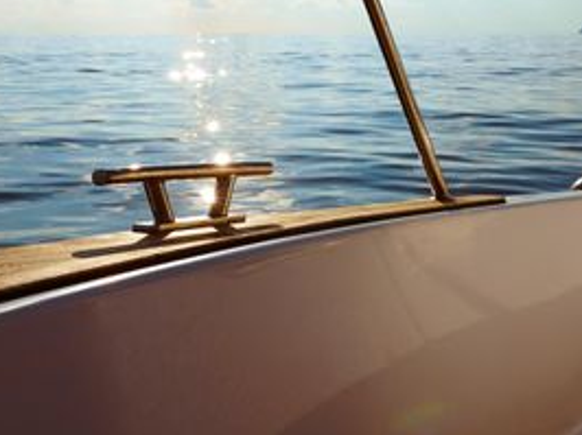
In this picture, how far from the camera is the deck fitting hardware seen at (182, 175)? A rough figure will do. Tell me briefly. Answer: I'd say 5 feet.
